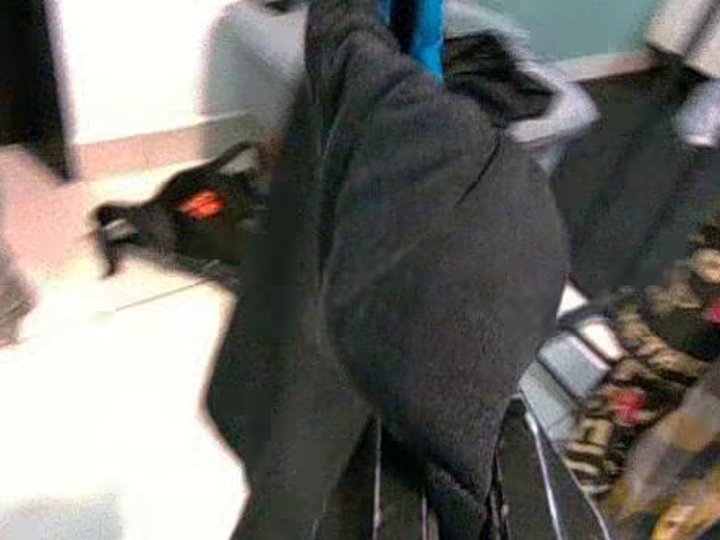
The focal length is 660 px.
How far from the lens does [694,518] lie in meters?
0.653

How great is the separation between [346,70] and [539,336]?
76 millimetres

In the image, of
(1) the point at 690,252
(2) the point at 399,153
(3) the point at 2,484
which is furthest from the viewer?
(3) the point at 2,484

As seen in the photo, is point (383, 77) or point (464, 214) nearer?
point (464, 214)

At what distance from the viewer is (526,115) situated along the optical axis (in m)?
1.054

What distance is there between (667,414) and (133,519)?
2.098 ft

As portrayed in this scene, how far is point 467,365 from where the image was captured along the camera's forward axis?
7.5 cm

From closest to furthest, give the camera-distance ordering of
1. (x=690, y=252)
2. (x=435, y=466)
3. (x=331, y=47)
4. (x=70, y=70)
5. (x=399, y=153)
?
(x=435, y=466) < (x=399, y=153) < (x=331, y=47) < (x=690, y=252) < (x=70, y=70)

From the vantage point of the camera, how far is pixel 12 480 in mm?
839

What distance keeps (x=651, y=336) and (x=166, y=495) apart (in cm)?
61.6

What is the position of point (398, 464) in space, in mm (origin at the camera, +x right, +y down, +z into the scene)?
(4, 22, 73)

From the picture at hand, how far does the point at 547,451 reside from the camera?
7.5 cm

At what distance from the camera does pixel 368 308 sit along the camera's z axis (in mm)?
80

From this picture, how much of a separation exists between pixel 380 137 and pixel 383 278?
0.032m

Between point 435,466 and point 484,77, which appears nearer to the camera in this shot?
point 435,466

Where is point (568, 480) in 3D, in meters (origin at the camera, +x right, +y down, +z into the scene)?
(0.024, 0.024, 0.073)

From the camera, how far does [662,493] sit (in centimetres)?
66.5

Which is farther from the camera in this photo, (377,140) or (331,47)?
(331,47)

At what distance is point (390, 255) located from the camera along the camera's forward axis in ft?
0.270

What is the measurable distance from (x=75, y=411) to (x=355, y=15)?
891 mm

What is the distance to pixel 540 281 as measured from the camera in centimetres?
8.3

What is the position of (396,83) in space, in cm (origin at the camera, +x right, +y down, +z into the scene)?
(0.7, -3.2, 11.6)
